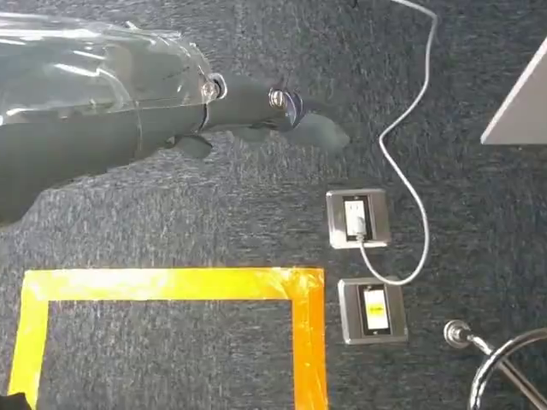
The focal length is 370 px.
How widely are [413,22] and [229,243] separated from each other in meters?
0.630

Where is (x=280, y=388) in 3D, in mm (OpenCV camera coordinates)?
(13, 330, 656)

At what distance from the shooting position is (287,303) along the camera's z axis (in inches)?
27.18

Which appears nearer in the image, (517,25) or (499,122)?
(499,122)

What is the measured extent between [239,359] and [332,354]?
170 mm

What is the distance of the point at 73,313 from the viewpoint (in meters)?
0.694

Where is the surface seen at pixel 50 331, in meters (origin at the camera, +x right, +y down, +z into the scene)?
(-0.437, 0.249, 0.686)

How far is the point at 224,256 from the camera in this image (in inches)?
28.16

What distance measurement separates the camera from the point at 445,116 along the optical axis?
76.8cm

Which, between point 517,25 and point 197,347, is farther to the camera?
point 517,25

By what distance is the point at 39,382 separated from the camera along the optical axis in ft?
2.178

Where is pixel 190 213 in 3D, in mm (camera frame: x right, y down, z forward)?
(-170, 18, 738)

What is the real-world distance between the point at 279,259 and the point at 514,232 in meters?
0.444

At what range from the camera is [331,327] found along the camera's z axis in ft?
2.222

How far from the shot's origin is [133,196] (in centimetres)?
74.9

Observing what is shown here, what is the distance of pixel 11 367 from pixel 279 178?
0.644 meters

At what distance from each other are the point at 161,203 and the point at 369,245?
422 mm

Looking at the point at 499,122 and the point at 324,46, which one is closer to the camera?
the point at 499,122

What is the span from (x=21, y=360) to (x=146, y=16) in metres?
0.798

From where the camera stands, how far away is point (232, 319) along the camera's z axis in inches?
27.02

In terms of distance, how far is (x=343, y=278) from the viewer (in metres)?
0.699
